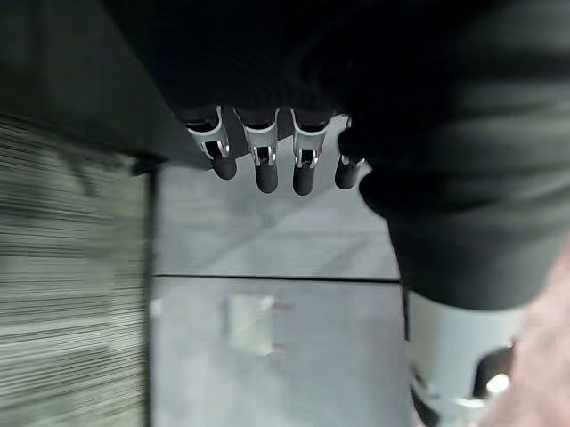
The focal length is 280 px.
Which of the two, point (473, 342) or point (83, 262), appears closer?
point (473, 342)

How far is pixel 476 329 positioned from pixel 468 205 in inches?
1.56

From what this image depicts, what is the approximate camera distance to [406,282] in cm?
8.1

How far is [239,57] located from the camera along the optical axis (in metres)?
0.060

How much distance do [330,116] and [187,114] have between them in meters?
0.061

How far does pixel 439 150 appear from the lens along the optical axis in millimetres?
53

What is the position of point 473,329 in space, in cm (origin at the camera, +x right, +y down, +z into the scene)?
(4.9, 2.7, 7.6)

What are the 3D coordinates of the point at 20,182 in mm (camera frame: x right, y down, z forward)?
(-473, -85, 480)

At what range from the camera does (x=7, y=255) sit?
0.461 meters

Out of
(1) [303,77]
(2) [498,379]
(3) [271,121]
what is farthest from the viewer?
(3) [271,121]

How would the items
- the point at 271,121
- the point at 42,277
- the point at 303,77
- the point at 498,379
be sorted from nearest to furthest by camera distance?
1. the point at 303,77
2. the point at 498,379
3. the point at 271,121
4. the point at 42,277

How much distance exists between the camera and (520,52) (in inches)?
1.58

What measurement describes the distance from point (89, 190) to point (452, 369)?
669 millimetres

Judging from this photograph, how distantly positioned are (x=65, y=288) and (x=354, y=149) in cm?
64.2

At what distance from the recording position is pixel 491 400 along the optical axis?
3.67 inches

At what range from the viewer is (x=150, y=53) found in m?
0.060

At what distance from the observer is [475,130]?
4.9cm

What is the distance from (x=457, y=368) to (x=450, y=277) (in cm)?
3.7

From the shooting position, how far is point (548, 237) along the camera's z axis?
58 mm

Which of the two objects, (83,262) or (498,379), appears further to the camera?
(83,262)

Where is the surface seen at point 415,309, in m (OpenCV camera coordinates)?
(0.037, 0.024, 0.084)

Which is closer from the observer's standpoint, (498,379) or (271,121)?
(498,379)

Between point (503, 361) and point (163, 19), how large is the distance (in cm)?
12.0
